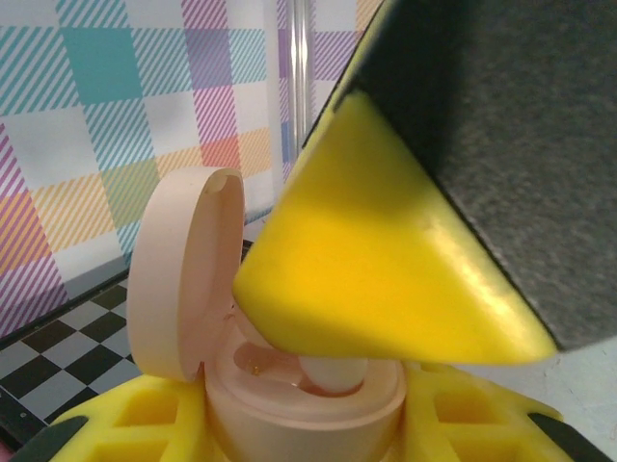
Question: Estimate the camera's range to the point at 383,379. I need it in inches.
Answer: 2.6 in

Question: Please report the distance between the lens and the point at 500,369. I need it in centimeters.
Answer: 40.9 cm

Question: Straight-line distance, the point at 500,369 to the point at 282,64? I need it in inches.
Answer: 25.7 in

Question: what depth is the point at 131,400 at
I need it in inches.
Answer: 2.5 in

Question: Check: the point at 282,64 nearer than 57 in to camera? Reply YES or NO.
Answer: YES

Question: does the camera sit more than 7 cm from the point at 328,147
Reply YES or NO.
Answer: NO

